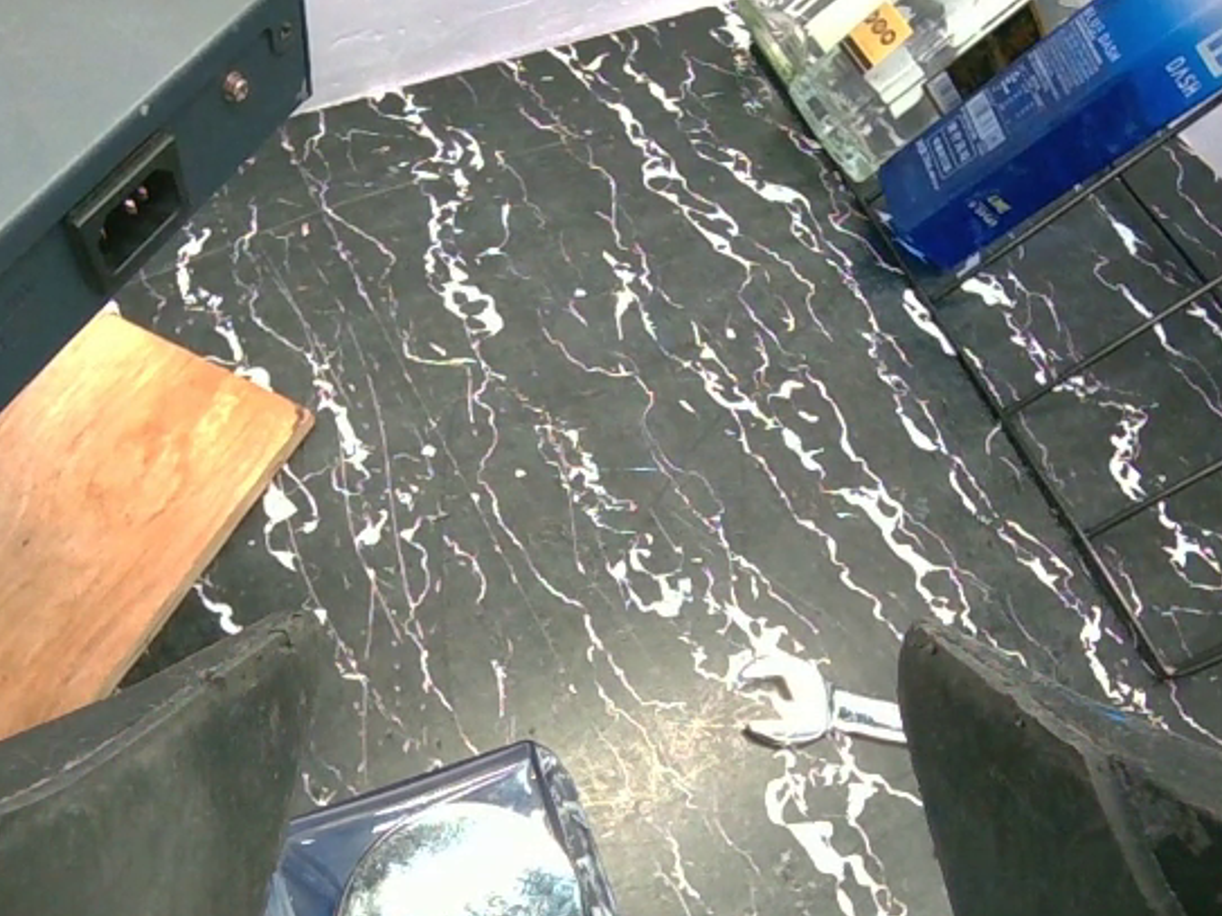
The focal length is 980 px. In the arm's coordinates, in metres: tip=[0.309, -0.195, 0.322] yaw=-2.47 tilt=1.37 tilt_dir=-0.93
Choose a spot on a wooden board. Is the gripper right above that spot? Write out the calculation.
Wooden board: at (52, 545)
Where the gripper would land: (514, 900)
Offset right in the image ≈ -0.222 m
Offset up in the image ≈ 0.147 m
Image right, in the arm's axes = (cos(yaw), sin(yaw)) = (cos(-2.47), sin(-2.47)) = (-0.783, -0.622)
Image up, in the arm's axes = (-sin(yaw), cos(yaw)) = (0.622, -0.783)
Move = offset right * image right + offset up * image up = -0.222 * (-0.783, -0.622) + 0.147 * (0.622, -0.783) = (0.265, 0.023) m
New position = tip + move = (0.309, -0.195) + (0.265, 0.023) = (0.574, -0.172) m
Length of the move = sqrt(0.265^2 + 0.023^2) = 0.266 m
Lined up (within 0.02 m)? 0.266 >= 0.02, so no
